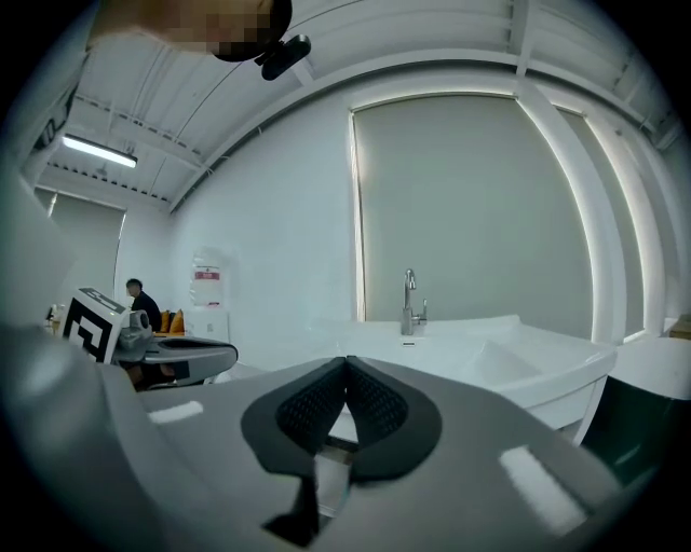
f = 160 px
Check whether the distance from the camera to the surface at (434, 287) is below 50 inches. Reply YES or NO. YES
Guess how far the surface at (412, 357) is from the lens. (Unit: inches) Tell me briefly. Somewhere near 22.8 inches.
Which is nearer to the camera, would you say: the surface at (409, 348) or the surface at (222, 347)? Tell me briefly. Going with the surface at (222, 347).
Distance of the surface at (408, 321) from the lens in inches? Tell me briefly. Depth: 24.4 inches.
How much distance lies between the surface at (377, 236) and the surface at (412, 357), point to point in inches? Tell me briefly. Approximately 26.0 inches.
how far the surface at (222, 347) from the surface at (408, 321)
(Unit: inches) Tell me briefly. That's roughly 24.3 inches.
